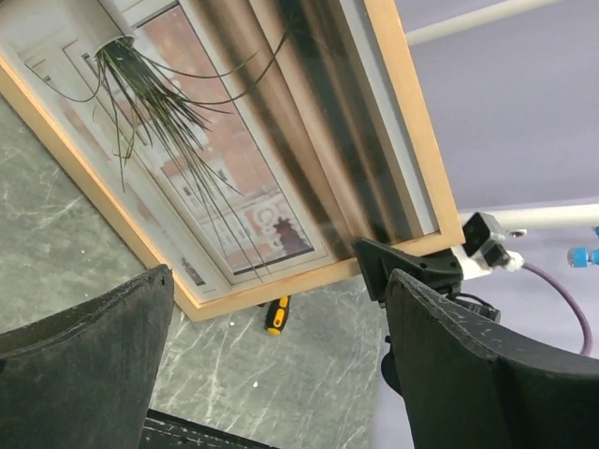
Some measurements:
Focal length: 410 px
1. Range to the spot at x=501, y=376, in cm? Leave out the unit.
6.6
2. camera distance: the spot at x=193, y=158 less than the spot at x=476, y=103? (Y/N)
Y
3. What's the distance between the spot at x=108, y=419 and the spot at x=193, y=158, in cm? Leave out the unit.
31.6
4. How far from the camera would you say the spot at x=108, y=419 is, in cm? Leave out the unit.
9.6
5. Is the spot at x=100, y=84 or the spot at x=418, y=354 the nearer one?
spot at x=418, y=354
6. distance the spot at x=501, y=376 and the spot at x=418, y=354
(Unit: cm) Leave out the unit.
4.4
7. How far does the spot at x=139, y=33 lie from the point of view of this shot, in cm? Leave out the unit.
32.9
8. Between the spot at x=100, y=84 and the spot at x=476, y=103, how far is it, in cm? Leave out the unit.
73.6
